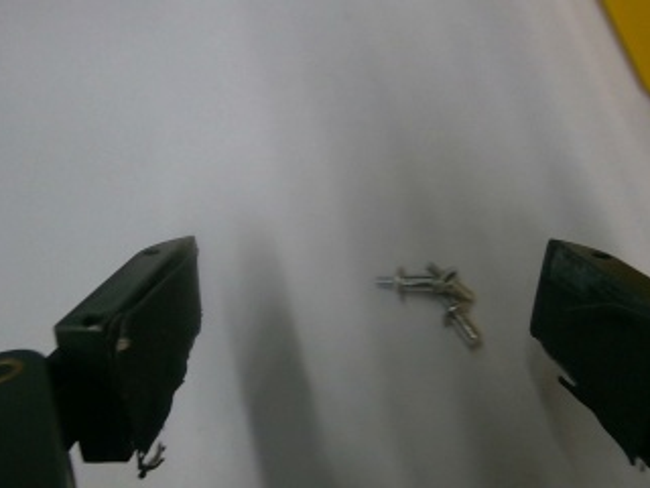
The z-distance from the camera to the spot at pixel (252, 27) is 15.8 centimetres.
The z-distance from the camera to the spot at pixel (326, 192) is 14.3 centimetres.
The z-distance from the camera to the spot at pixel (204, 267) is 13.5 centimetres.
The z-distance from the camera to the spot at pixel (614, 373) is 7.5 centimetres.
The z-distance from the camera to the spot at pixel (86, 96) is 14.8 centimetres.
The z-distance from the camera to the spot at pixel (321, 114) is 15.0 centimetres.
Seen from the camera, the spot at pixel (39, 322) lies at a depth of 12.8 centimetres.
